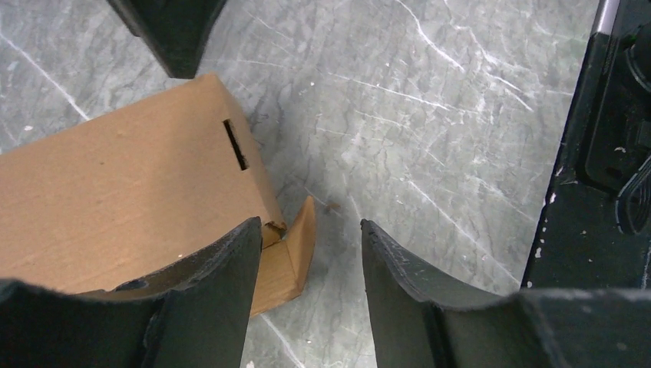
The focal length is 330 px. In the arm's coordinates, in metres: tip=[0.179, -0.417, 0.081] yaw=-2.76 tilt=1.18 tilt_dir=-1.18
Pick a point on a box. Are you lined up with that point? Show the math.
Box: at (132, 188)
Where the gripper would land if lowered straight down: (314, 238)
Offset right in the image ≈ -0.093 m
Offset up in the image ≈ 0.019 m
Image right, in the arm's axes = (cos(yaw), sin(yaw)) = (cos(-2.76), sin(-2.76)) = (-0.928, -0.372)
Image up, in the arm's axes = (-sin(yaw), cos(yaw)) = (0.372, -0.928)
Move = offset right * image right + offset up * image up = -0.093 * (-0.928, -0.372) + 0.019 * (0.372, -0.928) = (0.093, 0.017) m
Goal = tip + move = (0.179, -0.417) + (0.093, 0.017) = (0.272, -0.400) m
Distance to move = sqrt(0.093^2 + 0.017^2) = 0.095 m
Lined up (within 0.02 m)? 0.095 >= 0.02, so no
